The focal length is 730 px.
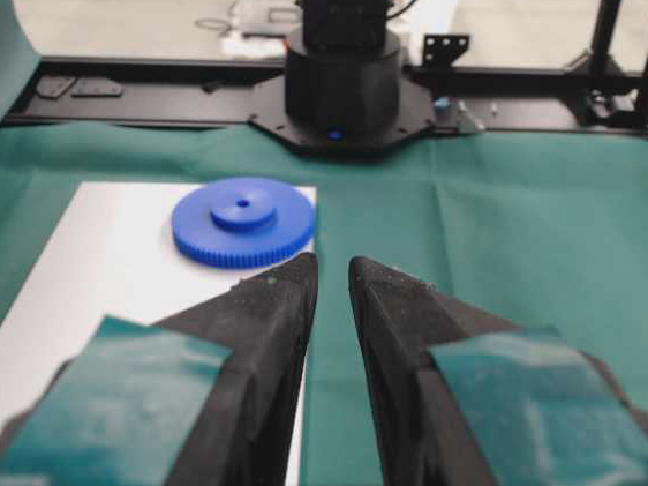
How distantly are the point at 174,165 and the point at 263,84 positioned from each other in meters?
0.183

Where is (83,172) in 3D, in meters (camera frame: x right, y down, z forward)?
(-0.236, -0.069, 0.716)

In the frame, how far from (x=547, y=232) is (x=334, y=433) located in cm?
29.1

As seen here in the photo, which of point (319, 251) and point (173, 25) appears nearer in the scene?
point (319, 251)

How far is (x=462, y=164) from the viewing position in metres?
0.724

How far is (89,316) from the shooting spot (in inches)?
21.00

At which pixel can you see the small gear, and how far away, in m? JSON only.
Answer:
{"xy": [243, 223], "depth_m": 0.596}

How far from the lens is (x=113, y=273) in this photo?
1.895ft

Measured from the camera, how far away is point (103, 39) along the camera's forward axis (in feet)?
9.470

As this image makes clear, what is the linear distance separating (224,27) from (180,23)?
18.9 cm

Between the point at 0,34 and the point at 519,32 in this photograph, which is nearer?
the point at 0,34

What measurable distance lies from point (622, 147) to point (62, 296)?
0.542m

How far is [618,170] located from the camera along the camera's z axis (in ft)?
2.320

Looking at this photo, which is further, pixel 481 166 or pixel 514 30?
pixel 514 30

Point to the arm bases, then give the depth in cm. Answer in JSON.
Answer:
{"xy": [345, 83], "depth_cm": 72.2}

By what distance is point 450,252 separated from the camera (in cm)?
60.6

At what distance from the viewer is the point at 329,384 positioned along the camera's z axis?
0.481 metres

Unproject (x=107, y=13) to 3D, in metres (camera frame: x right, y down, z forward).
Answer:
(-0.936, -0.995, 3.158)

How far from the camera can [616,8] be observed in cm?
84.9
